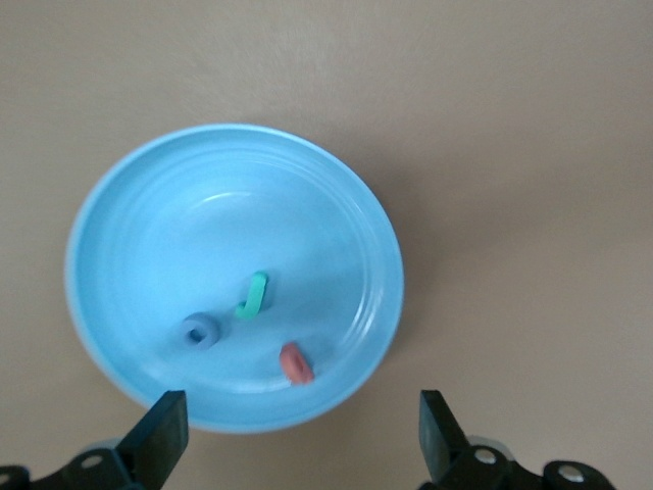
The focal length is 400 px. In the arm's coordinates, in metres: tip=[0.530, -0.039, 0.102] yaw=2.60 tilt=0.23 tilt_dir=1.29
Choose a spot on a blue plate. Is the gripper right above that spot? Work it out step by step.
Blue plate: pixel (214, 204)
Spot straight below the gripper: (303, 296)
Error right in the picture ≈ -0.052 m
Error up in the picture ≈ 0.062 m
Picture right, in the arm's axes = (cos(yaw), sin(yaw)) = (cos(2.60), sin(2.60)) = (-0.857, 0.516)
Picture up, in the arm's axes = (-sin(yaw), cos(yaw)) = (-0.516, -0.857)
Move = error right × picture right + error up × picture up = -0.052 × (-0.857, 0.516) + 0.062 × (-0.516, -0.857) = (0.013, -0.080) m
New position = tip + move = (0.530, -0.039) + (0.013, -0.080) = (0.543, -0.119) m
Length of the move = √(0.013² + (-0.080)²) = 0.081 m
Lined up (within 0.02 m)? 0.081 ≥ 0.02, so no
